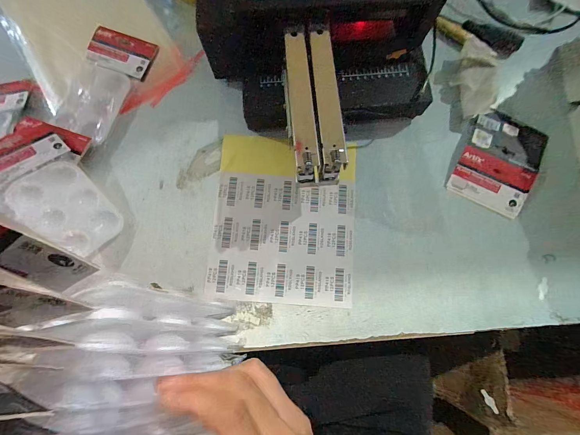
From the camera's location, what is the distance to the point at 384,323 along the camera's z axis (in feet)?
1.186

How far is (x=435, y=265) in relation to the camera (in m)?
0.381

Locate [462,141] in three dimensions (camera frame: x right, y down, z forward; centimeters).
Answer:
(25.7, -11.3, 40.9)

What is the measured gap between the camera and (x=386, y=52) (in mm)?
384

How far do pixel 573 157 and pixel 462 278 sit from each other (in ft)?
0.894

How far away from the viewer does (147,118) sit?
1.368 feet

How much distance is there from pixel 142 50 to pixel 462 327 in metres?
0.621

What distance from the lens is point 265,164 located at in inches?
15.92

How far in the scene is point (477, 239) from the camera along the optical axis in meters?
0.388

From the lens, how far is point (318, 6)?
1.084 feet

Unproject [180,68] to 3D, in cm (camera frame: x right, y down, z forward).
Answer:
(-17.4, -23.6, 43.4)

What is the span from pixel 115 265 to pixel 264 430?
320 millimetres

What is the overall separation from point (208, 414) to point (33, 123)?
0.464m

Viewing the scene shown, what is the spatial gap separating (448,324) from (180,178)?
0.425 m

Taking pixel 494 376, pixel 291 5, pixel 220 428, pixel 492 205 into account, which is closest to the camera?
pixel 220 428

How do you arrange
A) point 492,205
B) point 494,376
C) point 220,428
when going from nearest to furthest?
point 220,428 < point 492,205 < point 494,376

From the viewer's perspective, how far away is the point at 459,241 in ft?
1.268

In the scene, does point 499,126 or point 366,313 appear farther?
point 499,126

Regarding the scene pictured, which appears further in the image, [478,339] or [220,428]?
[478,339]

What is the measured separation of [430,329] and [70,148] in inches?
21.57

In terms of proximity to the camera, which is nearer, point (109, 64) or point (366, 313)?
point (366, 313)

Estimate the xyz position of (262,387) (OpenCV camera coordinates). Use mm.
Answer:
(-17, 106, 171)

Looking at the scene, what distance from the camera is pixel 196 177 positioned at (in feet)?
1.321
